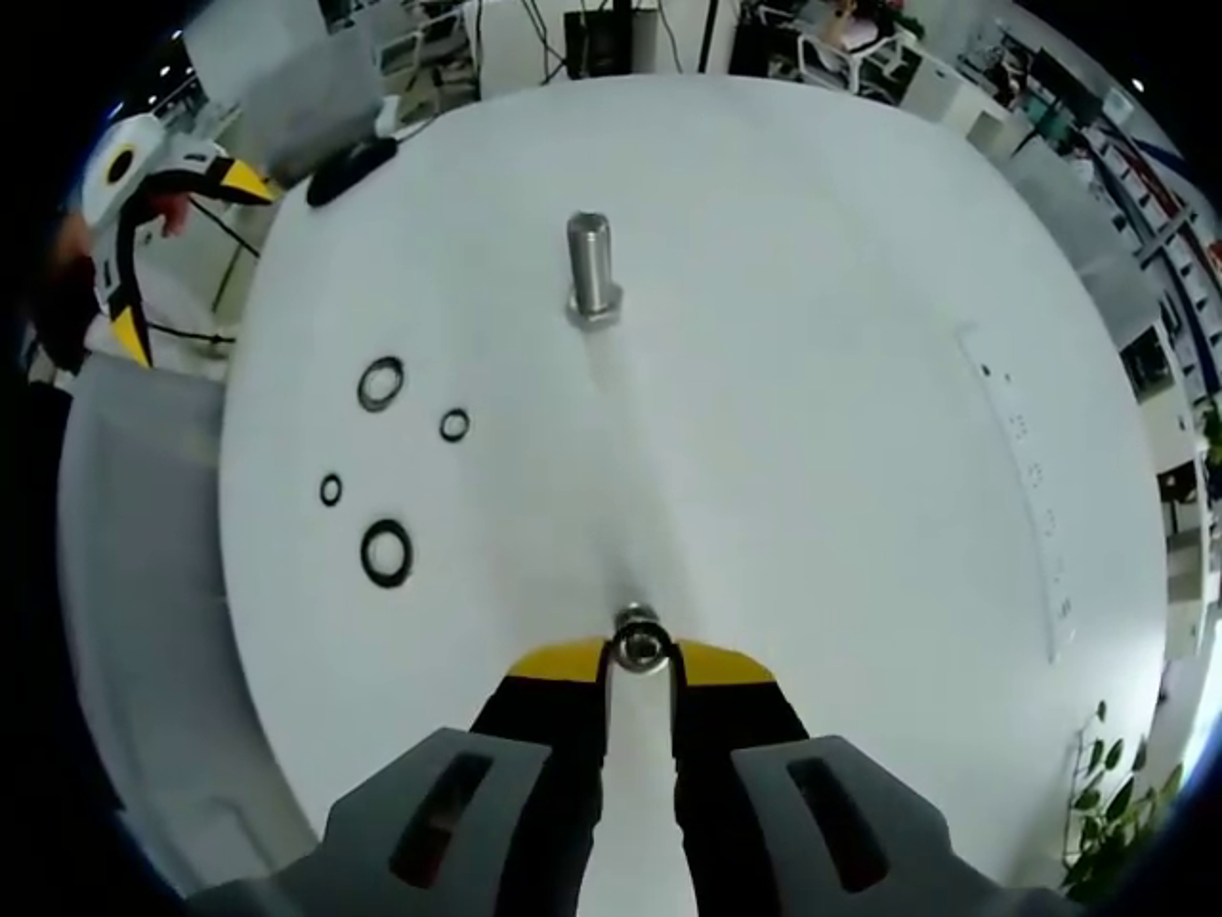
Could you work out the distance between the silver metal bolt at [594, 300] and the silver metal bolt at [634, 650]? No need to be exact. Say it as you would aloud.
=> One hundred sixty-one millimetres.
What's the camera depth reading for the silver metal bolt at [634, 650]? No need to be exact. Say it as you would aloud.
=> One hundred eighteen millimetres.
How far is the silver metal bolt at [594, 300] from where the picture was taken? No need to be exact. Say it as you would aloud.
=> One hundred ninety-three millimetres.
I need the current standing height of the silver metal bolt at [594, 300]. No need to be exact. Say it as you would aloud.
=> Sixty-seven millimetres.
